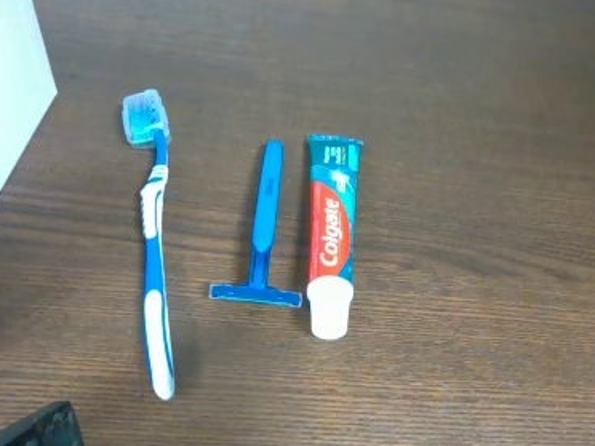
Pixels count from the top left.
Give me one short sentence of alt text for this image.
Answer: A toothbrush, a blue razor and a small Colgate tube lie on a dark wooden surface.
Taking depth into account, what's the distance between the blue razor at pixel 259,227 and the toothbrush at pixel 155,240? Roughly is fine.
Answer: About 5 centimetres
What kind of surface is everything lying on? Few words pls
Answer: Dark brown wood-grain surface
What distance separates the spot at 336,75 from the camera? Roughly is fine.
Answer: About 39 centimetres
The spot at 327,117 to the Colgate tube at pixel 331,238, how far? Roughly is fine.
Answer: About 12 centimetres
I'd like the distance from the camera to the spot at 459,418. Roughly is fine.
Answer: About 23 centimetres
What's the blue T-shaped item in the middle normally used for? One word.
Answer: Shaving
